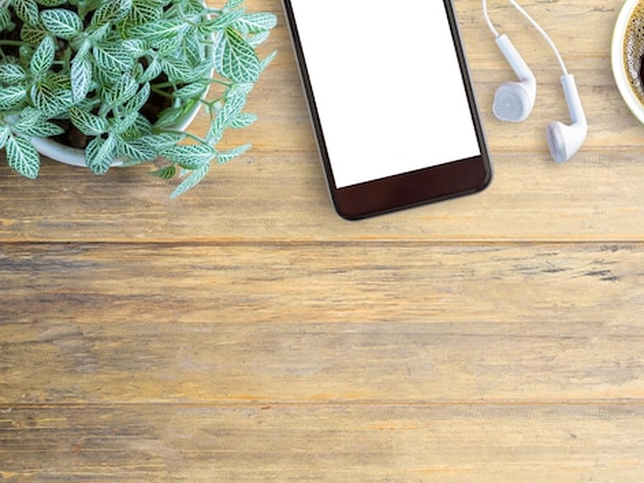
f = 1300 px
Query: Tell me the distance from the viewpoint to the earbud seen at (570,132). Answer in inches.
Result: 22
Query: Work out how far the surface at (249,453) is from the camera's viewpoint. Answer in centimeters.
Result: 57
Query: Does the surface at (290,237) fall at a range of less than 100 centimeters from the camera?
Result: yes
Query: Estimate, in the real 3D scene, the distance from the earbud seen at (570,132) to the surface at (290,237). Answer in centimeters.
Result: 13
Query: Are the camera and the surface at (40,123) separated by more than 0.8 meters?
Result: no
